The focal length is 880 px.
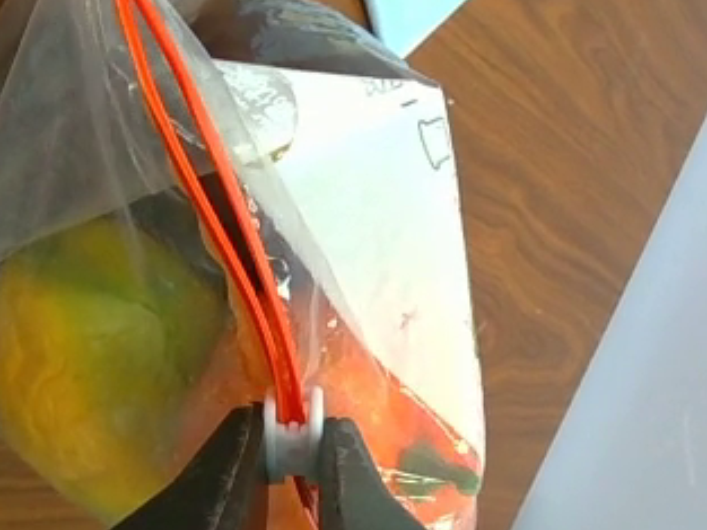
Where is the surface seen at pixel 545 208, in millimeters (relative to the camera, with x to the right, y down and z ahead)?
(129, -38, 597)

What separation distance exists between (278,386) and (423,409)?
0.041 metres

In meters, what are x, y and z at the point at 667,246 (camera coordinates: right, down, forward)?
(0.289, -0.016, 0.814)

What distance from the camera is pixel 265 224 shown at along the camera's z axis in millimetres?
156

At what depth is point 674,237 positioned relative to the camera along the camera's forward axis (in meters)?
0.813

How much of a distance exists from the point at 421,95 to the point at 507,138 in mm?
354

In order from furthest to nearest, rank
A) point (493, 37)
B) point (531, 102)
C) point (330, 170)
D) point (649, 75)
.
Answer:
1. point (649, 75)
2. point (531, 102)
3. point (493, 37)
4. point (330, 170)

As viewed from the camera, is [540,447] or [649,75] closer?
[649,75]

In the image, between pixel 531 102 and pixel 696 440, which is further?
pixel 696 440

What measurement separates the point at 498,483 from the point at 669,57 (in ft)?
1.167

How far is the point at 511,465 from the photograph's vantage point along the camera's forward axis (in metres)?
0.716

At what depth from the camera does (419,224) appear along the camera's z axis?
0.591ft

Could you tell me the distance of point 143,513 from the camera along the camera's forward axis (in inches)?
3.76

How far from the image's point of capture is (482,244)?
547mm

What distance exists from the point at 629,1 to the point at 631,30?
0.024 m

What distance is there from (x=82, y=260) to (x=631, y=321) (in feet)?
2.339

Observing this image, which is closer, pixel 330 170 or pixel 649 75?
pixel 330 170

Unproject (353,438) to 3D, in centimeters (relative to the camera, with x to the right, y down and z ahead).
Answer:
(0.0, 2.5, 12.7)

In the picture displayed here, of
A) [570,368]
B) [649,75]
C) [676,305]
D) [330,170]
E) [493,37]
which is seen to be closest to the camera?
[330,170]

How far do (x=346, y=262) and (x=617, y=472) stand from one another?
0.692 metres

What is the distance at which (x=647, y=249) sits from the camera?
806 millimetres

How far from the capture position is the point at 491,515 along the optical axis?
0.723 metres

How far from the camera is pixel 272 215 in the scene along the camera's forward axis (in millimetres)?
156
